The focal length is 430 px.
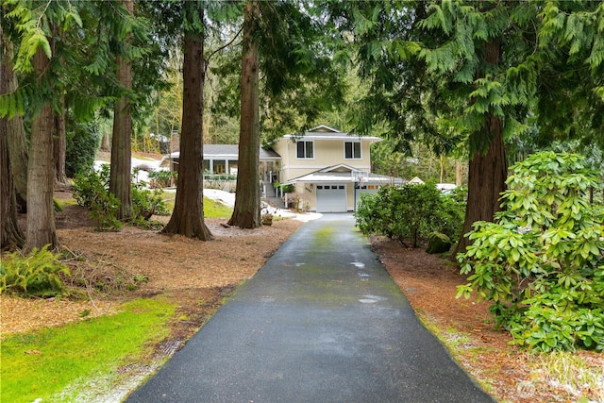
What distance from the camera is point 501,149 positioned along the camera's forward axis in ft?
28.8

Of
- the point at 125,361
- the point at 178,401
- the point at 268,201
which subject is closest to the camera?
the point at 178,401

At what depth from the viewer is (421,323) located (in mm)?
5520

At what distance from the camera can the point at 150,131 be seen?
59.1 meters

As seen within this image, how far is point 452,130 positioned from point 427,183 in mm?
1653

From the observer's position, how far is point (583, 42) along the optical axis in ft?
18.9

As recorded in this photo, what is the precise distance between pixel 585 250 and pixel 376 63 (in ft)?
15.8

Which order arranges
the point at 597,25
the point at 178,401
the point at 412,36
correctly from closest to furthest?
1. the point at 178,401
2. the point at 597,25
3. the point at 412,36

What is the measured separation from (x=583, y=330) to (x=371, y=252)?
813 cm

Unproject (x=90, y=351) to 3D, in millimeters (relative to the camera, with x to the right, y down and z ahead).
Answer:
(-2117, 1499, 4285)

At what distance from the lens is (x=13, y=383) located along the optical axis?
3.53m

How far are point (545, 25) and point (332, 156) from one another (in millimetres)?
30774

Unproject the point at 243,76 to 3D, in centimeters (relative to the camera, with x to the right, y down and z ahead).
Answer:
(-235, -497, 1709)

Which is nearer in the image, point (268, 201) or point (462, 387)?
point (462, 387)

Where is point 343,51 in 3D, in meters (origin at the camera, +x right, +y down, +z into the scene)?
(0.65, -2.34, 6.68)

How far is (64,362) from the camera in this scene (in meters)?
3.98

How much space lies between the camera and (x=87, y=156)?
80.3 ft

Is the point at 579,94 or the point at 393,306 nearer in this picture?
the point at 393,306

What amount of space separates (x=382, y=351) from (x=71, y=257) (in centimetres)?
570

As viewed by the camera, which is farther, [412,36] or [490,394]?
[412,36]

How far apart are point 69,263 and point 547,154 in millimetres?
7115

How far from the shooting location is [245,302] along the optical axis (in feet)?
21.2

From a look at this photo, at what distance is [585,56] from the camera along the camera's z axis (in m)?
6.52
